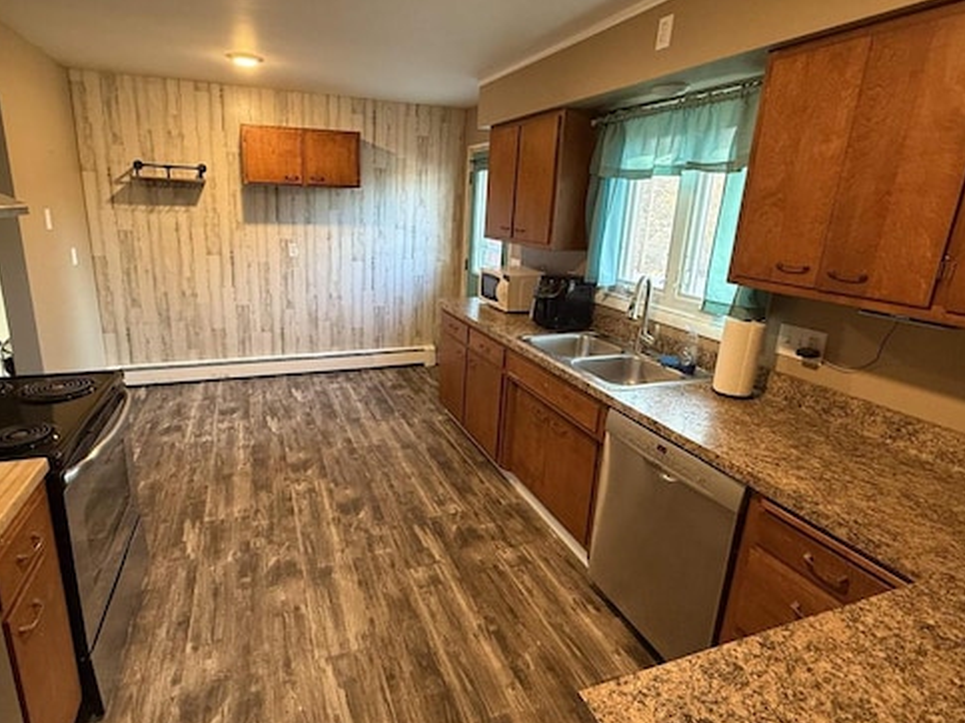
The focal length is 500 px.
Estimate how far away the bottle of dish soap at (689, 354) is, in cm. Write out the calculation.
Opposite edges: (690, 332), (688, 375)
Actual size ≈ 21.0 cm
Apparent size = sqrt((690 - 688)^2 + (375 - 332)^2) = 43 px
Depth = focal length * actual size / apparent size = 500 * 21.0 / 43 = 244.2 cm
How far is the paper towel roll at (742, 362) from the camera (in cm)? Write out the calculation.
Opposite edges: (744, 320), (729, 397)
Actual size ≈ 31.0 cm
Apparent size = sqrt((744 - 729)^2 + (397 - 320)^2) = 78 px
Depth = focal length * actual size / apparent size = 500 * 31.0 / 78 = 198.7 cm
